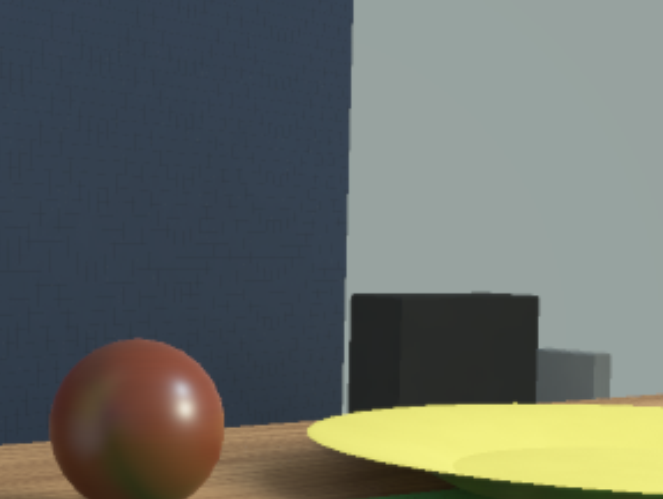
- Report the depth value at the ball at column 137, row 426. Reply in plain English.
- I'd say 492 millimetres.
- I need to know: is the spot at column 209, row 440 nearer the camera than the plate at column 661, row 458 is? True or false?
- true
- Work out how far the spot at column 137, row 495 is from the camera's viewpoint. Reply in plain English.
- Around 500 millimetres.
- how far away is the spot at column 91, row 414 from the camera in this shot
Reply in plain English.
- Close to 495 millimetres.
